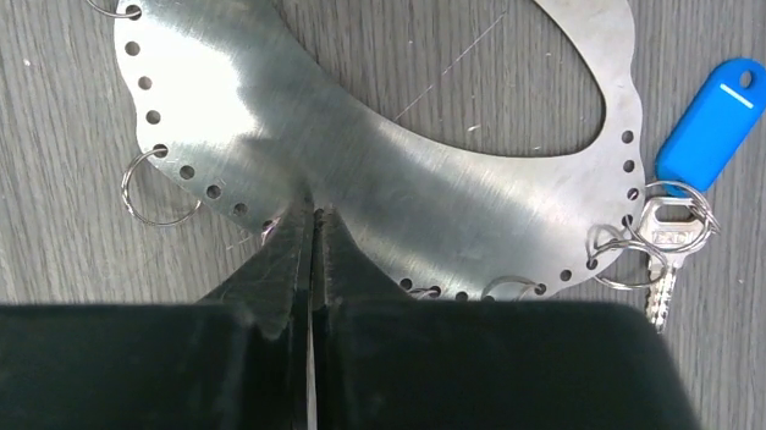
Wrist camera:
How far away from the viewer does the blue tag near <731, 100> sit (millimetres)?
168 millimetres.
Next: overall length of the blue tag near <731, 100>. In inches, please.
1.7 inches.
